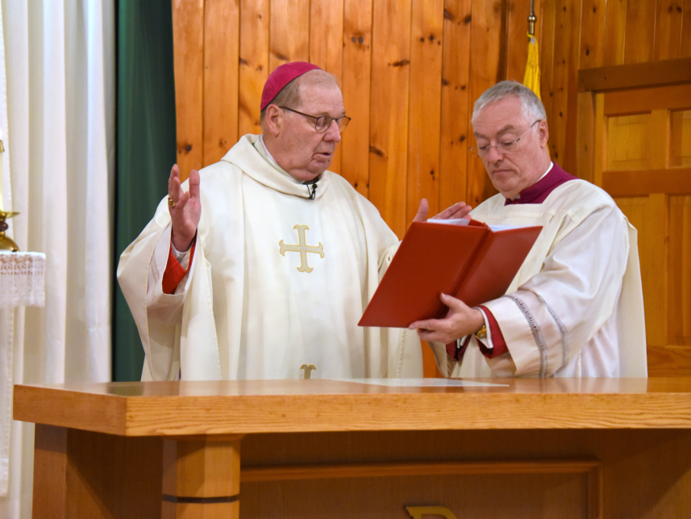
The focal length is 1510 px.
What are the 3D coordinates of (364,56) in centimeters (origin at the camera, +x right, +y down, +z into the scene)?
(11, -113, 836)

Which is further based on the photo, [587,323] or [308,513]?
[587,323]

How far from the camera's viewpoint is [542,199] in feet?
18.3

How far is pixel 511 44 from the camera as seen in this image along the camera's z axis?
30.1ft

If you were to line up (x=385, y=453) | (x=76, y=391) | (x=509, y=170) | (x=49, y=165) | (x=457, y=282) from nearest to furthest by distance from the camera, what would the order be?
(x=76, y=391) < (x=385, y=453) < (x=457, y=282) < (x=509, y=170) < (x=49, y=165)

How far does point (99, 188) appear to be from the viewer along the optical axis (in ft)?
22.7

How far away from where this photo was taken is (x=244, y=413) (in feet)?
8.71

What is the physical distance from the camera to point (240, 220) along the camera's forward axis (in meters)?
5.81

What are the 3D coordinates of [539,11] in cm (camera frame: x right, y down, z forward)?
(127, -161, 984)

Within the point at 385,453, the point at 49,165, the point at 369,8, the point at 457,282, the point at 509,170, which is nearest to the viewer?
the point at 385,453

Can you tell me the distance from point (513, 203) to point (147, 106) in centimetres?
226

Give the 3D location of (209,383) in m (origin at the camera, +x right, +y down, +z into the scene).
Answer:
(-0.30, 0.27, 3.34)

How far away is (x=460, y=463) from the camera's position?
3406 millimetres

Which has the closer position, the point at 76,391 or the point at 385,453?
the point at 76,391

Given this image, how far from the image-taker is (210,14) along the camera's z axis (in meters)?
7.61

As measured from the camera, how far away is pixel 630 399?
3.08m

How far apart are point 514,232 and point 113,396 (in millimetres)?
1865

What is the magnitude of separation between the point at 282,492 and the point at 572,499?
2.57ft

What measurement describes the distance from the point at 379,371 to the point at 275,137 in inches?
40.9

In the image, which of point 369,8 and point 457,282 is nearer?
point 457,282

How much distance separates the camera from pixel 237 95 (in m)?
7.72

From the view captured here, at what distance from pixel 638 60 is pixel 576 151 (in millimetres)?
744

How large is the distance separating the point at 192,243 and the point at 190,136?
8.53 feet
